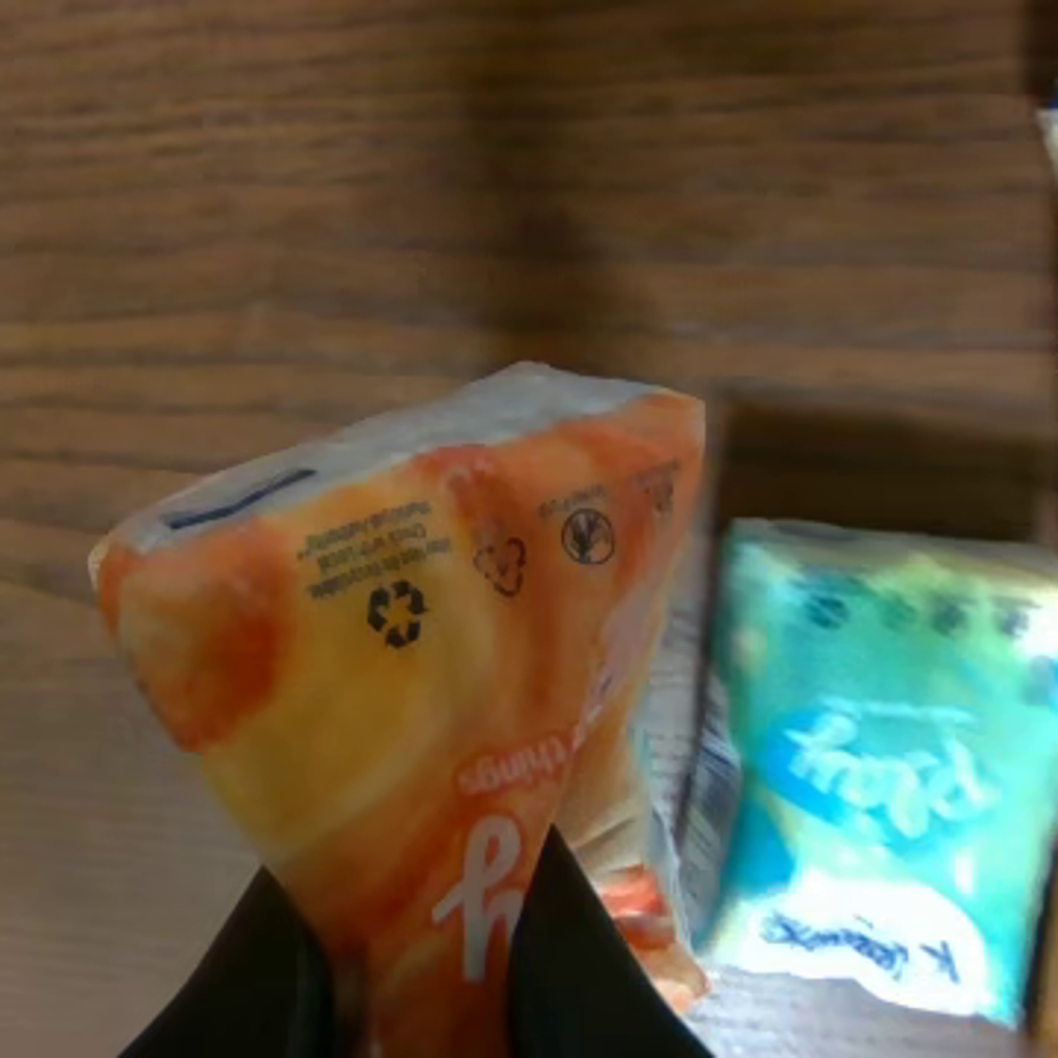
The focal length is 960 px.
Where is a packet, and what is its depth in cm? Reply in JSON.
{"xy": [909, 645], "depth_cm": 13.5}
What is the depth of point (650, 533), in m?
0.082
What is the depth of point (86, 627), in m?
0.201
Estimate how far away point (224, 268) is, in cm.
17.6
